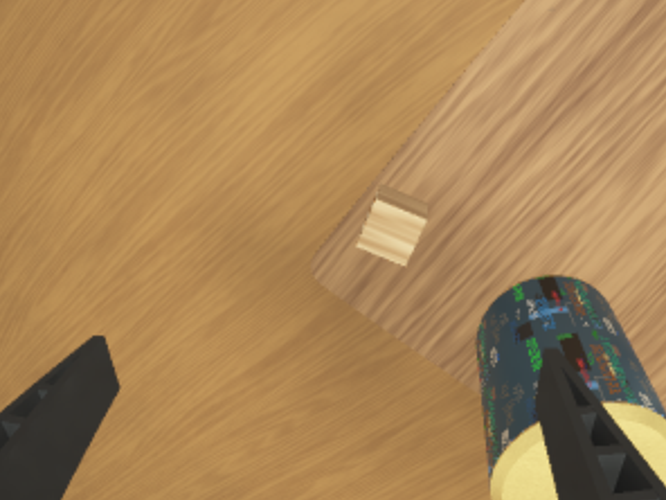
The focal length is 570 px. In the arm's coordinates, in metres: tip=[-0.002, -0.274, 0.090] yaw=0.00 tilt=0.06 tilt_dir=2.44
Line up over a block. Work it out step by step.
Block: pixel (392, 226)
Where the gripper would land: (387, 157)
Offset right in the picture ~ 0.004 m
Offset up in the picture ~ -0.024 m
Picture right, in the arm's axes = (cos(yaw), sin(yaw)) = (cos(0.00), sin(0.00)) = (1.000, 0.000)
Picture up, in the arm's axes = (-sin(yaw), cos(yaw)) = (0.000, 1.000)
Move = offset right * picture right + offset up * picture up = 0.004 * (1.000, 0.000) + (-0.024) * (0.000, 1.000) = (0.004, -0.024) m
Goal = tip + move = (-0.002, -0.274) + (0.004, -0.024) = (0.002, -0.298) m
Distance to move = sqrt(0.004**2 + (-0.024)**2) = 0.024 m
Already lined up (within 0.02 m)? 0.024 >= 0.02, so no
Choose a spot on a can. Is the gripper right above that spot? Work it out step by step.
Can: pixel (514, 386)
Where the gripper would land: (387, 157)
Offset right in the picture ~ 0.055 m
Offset up in the picture ~ -0.068 m
Picture right, in the arm's axes = (cos(yaw), sin(yaw)) = (cos(0.00), sin(0.00)) = (1.000, 0.000)
Picture up, in the arm's axes = (-sin(yaw), cos(yaw)) = (0.000, 1.000)
Move = offset right * picture right + offset up * picture up = 0.055 * (1.000, 0.000) + (-0.068) * (0.000, 1.000) = (0.055, -0.068) m
Goal = tip + move = (-0.002, -0.274) + (0.055, -0.068) = (0.053, -0.342) m
Distance to move = sqrt(0.055**2 + (-0.068)**2) = 0.087 m
Lined up (within 0.02 m)? 0.087 >= 0.02, so no
